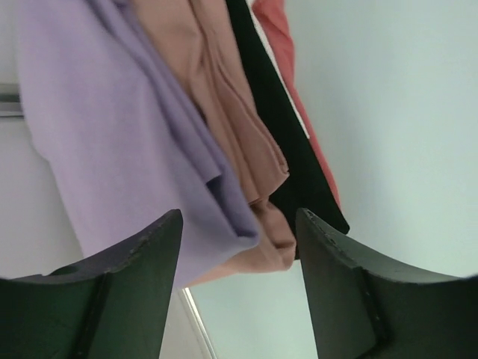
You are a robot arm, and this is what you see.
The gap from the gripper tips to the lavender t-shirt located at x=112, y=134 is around 10.6 cm.
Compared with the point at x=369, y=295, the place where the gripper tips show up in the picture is higher.
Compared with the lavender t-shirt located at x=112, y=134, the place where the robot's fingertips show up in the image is lower.
